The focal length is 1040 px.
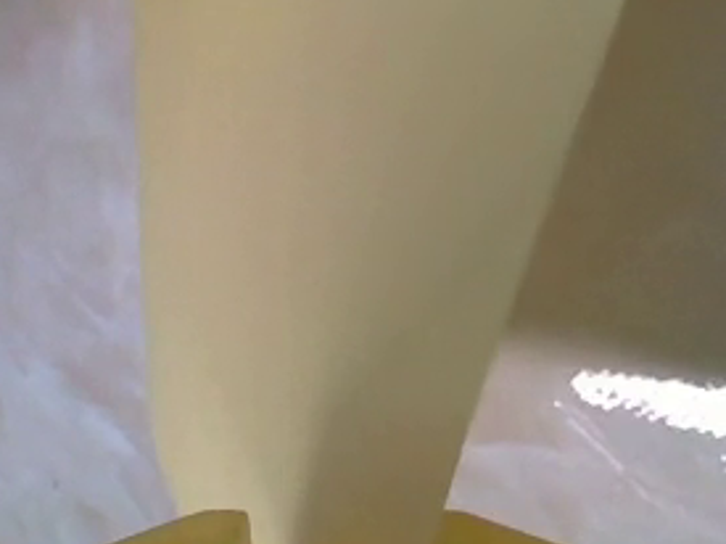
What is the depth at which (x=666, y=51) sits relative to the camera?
10.2 centimetres

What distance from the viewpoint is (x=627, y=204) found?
0.110 metres

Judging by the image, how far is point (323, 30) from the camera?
4.94 inches

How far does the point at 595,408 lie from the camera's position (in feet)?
0.394

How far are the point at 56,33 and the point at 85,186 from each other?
2.6 centimetres

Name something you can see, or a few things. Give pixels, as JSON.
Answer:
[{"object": "paper", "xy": [378, 106]}]

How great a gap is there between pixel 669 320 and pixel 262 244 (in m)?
0.056

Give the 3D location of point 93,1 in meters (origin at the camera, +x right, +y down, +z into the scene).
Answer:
(-0.043, -0.043, 0.160)

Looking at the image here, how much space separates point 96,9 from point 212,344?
0.056 m

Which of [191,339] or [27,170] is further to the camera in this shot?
[27,170]

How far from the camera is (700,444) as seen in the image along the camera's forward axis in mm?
113

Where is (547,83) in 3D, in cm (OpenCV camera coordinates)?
(2.0, -2.0, 10.9)

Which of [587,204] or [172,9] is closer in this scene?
[587,204]

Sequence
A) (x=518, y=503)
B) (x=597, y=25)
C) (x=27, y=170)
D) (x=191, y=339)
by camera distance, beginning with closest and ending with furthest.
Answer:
(x=597, y=25)
(x=518, y=503)
(x=191, y=339)
(x=27, y=170)

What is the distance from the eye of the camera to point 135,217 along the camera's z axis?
16.9 cm

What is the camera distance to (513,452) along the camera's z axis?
0.426ft

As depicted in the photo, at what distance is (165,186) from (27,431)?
0.272 feet

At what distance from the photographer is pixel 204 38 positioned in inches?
5.55
